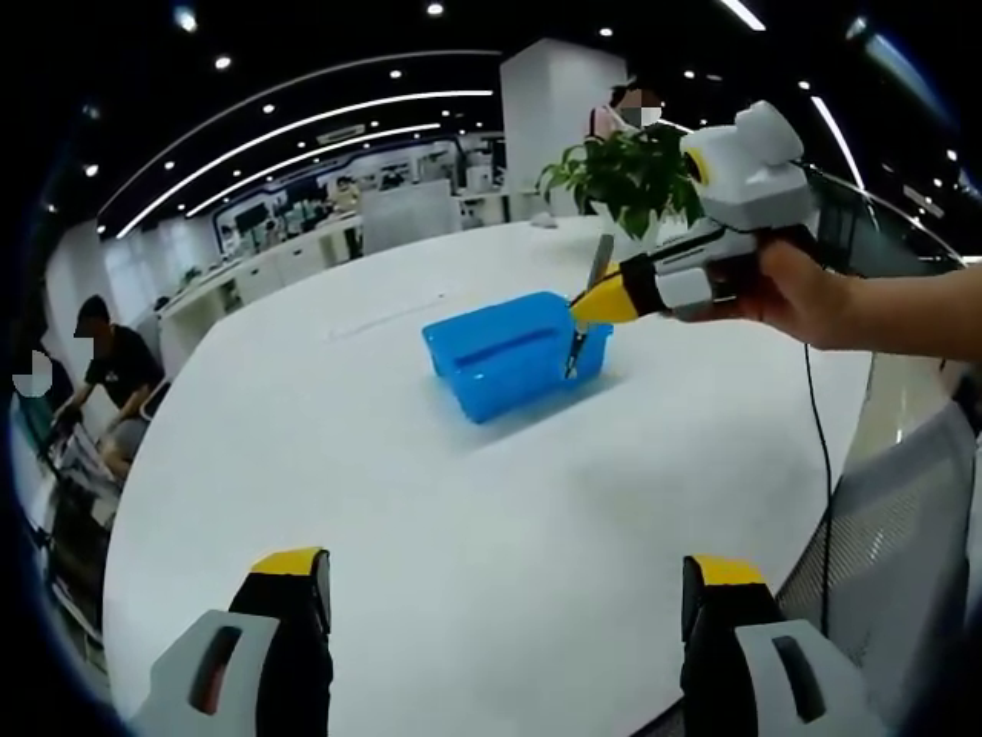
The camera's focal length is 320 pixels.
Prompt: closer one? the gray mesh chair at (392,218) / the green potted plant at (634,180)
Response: green potted plant

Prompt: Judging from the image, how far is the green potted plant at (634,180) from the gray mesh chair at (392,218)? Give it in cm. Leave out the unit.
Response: 124.6

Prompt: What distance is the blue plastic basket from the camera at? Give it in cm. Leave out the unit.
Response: 36.7

